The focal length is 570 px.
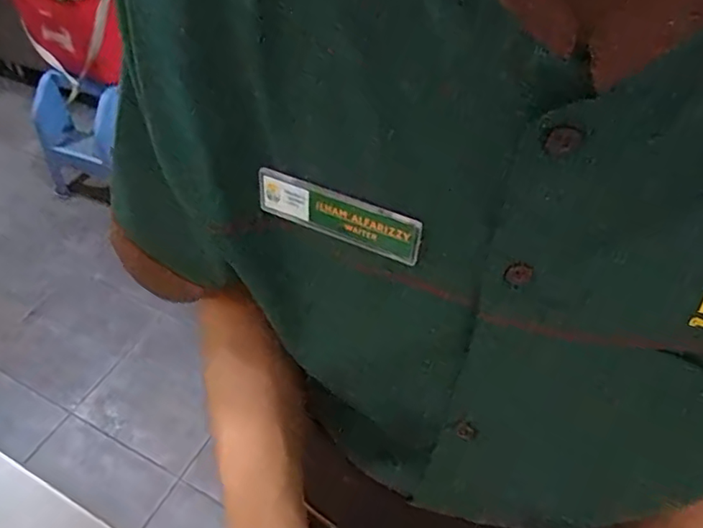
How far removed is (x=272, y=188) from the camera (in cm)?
27.7

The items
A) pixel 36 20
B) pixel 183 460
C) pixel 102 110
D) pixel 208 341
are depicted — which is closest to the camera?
pixel 208 341

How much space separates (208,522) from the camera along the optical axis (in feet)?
4.260

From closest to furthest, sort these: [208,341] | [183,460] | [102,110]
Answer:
[208,341], [183,460], [102,110]

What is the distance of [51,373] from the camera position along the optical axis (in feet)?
5.459

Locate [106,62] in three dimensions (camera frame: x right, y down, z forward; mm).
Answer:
(-795, -655, 1842)

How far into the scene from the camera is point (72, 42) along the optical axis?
1.778m

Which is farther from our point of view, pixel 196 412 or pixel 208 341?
pixel 196 412

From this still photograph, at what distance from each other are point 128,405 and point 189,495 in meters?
0.332

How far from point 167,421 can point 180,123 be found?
4.623ft

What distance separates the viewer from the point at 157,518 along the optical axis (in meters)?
1.361

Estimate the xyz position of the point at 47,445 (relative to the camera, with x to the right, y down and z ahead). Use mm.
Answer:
(-803, 479, 1497)

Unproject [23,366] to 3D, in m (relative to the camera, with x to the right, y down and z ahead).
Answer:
(-0.955, 0.298, 1.651)

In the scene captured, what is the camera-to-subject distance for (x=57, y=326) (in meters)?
1.751

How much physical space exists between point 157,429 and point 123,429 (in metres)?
0.092

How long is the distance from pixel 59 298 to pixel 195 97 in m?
1.784

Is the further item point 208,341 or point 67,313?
point 67,313

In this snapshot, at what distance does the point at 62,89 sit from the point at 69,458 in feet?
3.884

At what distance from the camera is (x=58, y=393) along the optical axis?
162.4 centimetres

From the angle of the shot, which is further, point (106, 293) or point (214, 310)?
point (106, 293)

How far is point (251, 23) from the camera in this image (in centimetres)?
24.3

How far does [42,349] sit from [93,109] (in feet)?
2.646

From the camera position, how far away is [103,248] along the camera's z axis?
196.6cm
